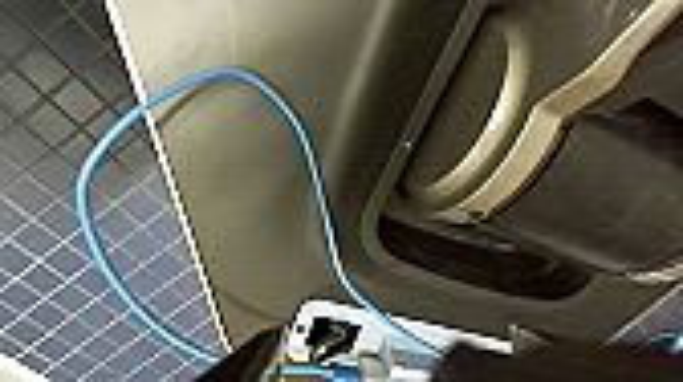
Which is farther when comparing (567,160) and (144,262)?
(144,262)

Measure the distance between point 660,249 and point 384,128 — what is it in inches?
6.81

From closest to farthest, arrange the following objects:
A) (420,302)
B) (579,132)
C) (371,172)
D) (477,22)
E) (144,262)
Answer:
(579,132)
(477,22)
(371,172)
(420,302)
(144,262)

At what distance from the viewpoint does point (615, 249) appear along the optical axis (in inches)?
8.06

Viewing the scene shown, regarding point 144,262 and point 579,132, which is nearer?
point 579,132

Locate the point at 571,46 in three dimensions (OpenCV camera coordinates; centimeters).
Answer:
(9.6, -6.3, 14.7)

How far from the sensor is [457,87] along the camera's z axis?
200mm

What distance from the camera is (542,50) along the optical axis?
0.158 m

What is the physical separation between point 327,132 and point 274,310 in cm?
13.7

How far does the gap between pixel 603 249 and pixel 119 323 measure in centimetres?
70.9

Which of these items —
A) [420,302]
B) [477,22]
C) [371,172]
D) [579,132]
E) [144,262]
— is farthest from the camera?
[144,262]

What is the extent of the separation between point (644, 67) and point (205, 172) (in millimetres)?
220

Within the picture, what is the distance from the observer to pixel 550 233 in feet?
0.644

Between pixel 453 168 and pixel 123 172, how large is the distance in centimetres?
51.6

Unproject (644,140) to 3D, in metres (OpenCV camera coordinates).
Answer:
(0.150, -0.029, 0.176)

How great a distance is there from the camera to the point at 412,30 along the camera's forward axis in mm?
215

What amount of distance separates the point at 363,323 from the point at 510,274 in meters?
0.133

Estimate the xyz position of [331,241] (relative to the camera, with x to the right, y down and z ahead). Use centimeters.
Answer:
(-0.3, 2.7, 23.9)

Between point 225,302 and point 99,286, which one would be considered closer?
point 225,302

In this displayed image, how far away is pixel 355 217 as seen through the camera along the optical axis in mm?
252

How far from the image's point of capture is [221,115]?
21.7 cm

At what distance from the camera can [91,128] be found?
1.663 ft

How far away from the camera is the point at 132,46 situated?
0.645 feet
